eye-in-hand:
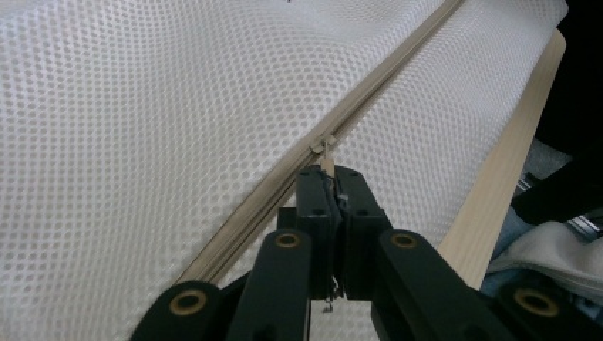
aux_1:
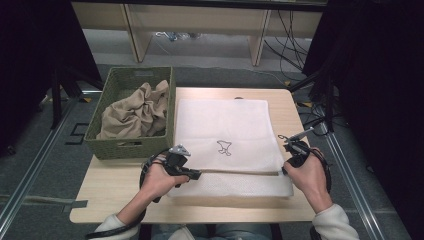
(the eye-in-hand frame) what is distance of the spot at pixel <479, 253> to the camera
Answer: The spot at pixel <479, 253> sits about 20.5 cm away.
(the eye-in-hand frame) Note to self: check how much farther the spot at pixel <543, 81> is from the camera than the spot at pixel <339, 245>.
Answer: Around 23.5 cm deeper.
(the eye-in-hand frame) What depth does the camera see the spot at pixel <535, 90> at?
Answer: It's 30.9 cm away.
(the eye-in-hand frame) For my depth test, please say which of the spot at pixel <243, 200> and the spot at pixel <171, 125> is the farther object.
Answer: The spot at pixel <171, 125> is further.
